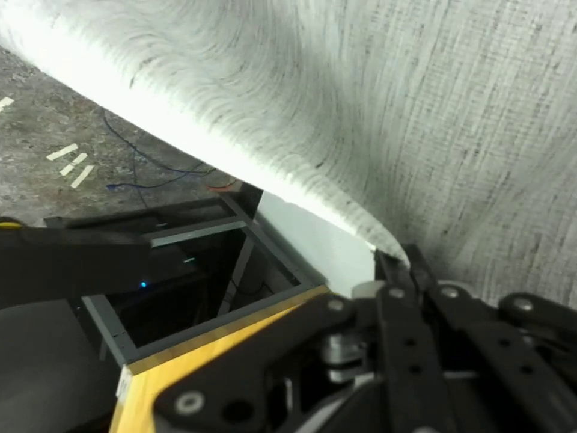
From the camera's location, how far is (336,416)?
0.086m

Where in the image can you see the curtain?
(529, 120)

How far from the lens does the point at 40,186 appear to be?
5.265 ft

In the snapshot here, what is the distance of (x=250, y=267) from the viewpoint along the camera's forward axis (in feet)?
7.667

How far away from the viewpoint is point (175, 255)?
1846mm

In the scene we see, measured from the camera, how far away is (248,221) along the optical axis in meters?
2.157

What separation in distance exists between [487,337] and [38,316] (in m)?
2.095

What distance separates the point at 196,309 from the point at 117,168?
66.7 centimetres

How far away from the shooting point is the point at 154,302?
169.3 cm

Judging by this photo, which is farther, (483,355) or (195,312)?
(195,312)

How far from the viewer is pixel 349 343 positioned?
121 millimetres

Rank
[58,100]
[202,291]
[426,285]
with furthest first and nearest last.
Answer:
[202,291] → [58,100] → [426,285]

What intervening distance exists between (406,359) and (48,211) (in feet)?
6.028

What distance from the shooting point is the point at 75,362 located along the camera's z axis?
173.8 centimetres

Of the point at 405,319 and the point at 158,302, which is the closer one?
the point at 405,319

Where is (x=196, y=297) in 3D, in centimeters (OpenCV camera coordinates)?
(-38.4, 34.1, 188.1)

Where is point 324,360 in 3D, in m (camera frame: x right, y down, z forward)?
(0.010, 0.040, 0.122)

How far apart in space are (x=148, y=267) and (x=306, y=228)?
1924mm
